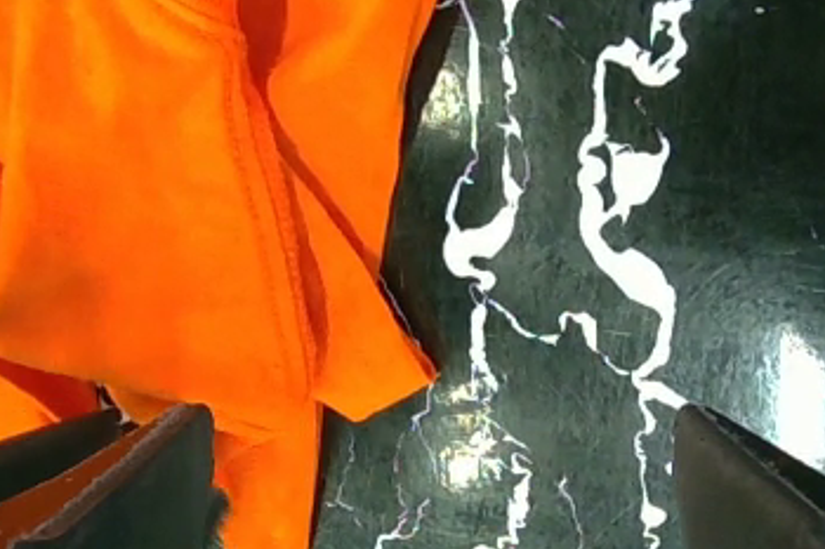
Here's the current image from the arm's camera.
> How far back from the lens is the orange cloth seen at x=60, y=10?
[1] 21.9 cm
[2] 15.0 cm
1
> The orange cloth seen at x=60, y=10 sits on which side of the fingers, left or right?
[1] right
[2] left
2
